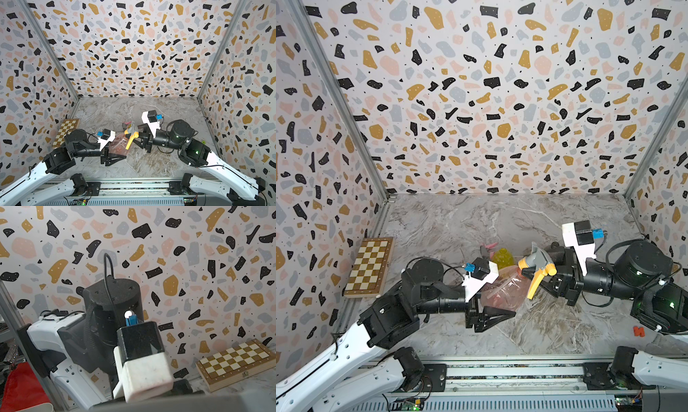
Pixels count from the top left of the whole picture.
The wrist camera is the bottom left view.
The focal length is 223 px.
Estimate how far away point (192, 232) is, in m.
0.695
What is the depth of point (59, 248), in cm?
64.2
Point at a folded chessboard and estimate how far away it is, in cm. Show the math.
Pixel: (239, 363)
Edges: (202, 377), (270, 350)
Apparent size = √((270 − 202)² + (377 − 350)²) = 73 px
Physical size ≈ 24.5 cm
Depth = focal length × physical size / apparent size = 223 × 24.5 / 73 = 74.8 cm
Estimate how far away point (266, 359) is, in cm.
71.3
